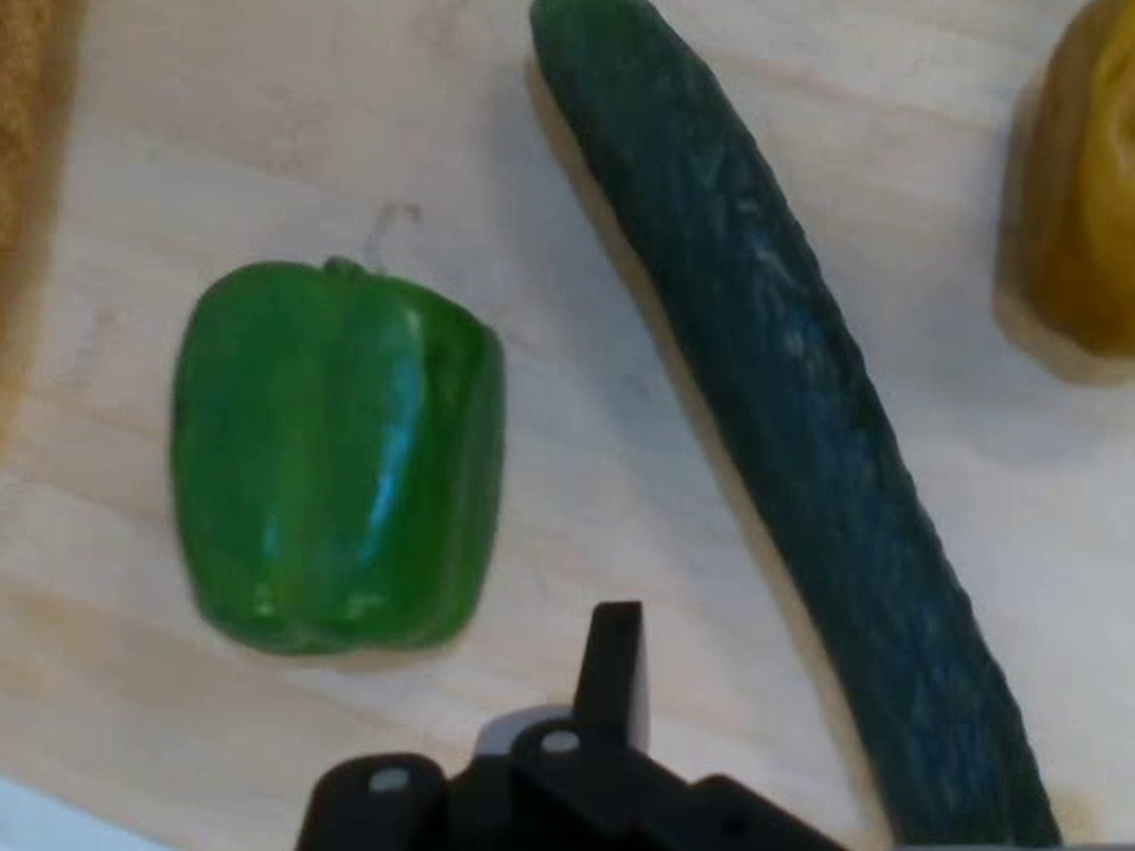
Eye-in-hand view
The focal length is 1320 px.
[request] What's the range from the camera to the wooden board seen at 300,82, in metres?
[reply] 0.370 m.
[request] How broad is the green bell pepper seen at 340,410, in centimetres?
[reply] 7.5 cm.
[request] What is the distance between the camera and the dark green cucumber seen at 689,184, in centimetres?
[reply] 30.8 cm.
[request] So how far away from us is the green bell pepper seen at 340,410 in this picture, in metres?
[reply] 0.283 m.
